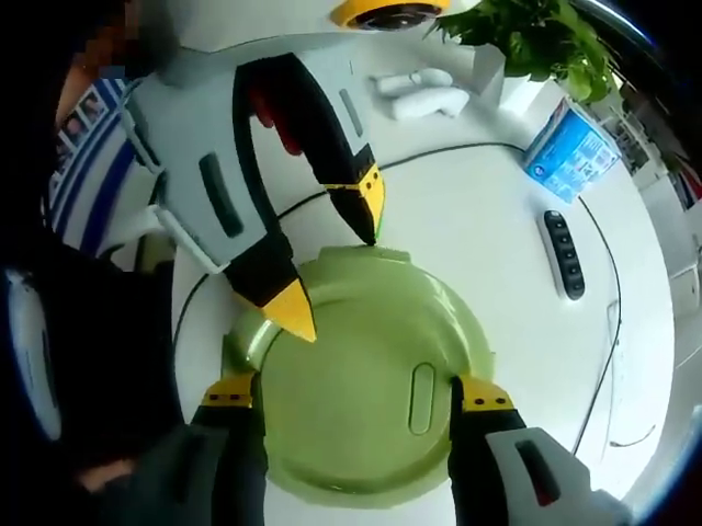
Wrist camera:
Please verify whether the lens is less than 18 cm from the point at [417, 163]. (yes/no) No
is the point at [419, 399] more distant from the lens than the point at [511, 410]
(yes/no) Yes
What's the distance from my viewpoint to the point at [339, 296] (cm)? Approximately 11.9 cm
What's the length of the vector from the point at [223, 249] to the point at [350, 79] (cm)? Approximately 8.8 cm
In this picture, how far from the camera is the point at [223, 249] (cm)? Approximately 6.1 cm
